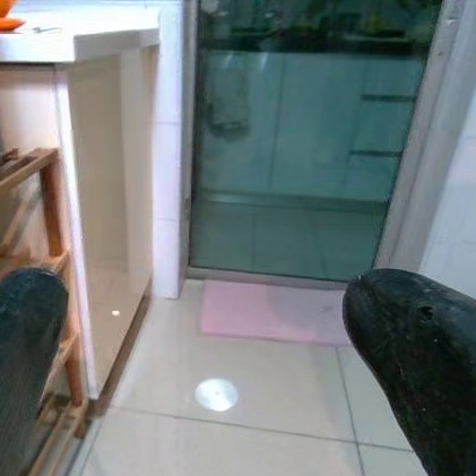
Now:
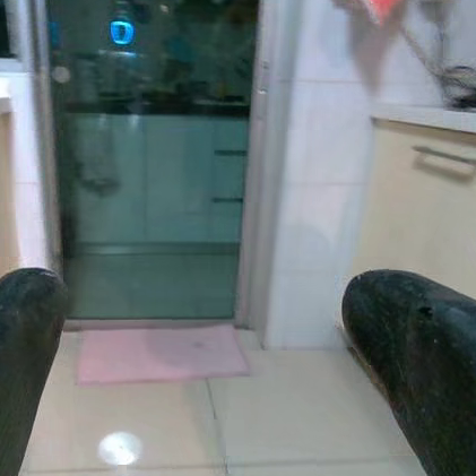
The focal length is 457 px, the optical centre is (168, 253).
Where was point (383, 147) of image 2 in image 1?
out of view
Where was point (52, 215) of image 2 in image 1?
[186, 159]
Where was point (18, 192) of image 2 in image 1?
[155, 133]
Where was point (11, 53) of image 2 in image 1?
out of view
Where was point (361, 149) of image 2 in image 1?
out of view
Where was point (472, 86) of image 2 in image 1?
out of view
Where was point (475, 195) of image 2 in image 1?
out of view
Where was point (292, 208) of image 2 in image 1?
[463, 167]
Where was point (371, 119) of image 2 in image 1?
out of view
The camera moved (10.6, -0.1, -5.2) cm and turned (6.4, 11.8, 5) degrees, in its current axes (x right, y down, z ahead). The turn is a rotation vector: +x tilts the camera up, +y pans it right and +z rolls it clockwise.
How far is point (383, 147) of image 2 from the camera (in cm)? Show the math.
Match in image 1: out of view, so can't triangulate
Estimated depth ≈ 111.1 cm
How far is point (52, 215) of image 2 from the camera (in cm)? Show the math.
Match in image 1: (186, 159)
Lens distortion: small
With the camera's turn undone = (186, 159) rotated by (-6.4, -11.8, -5) degrees = (86, 213)
Disparity in x = 86 − 52 = 34 px
Pixels from centre = 86 − 168 = -82 px
Depth = (focal length × move right − pixels from centre × move ahead) ÷ disparity = (457 × 10.6 − (-82) × (-5.2)) ÷ 34 = (4844.2 − 426.4) ÷ 34 = 4417.8 ÷ 34 = 129.9 cm
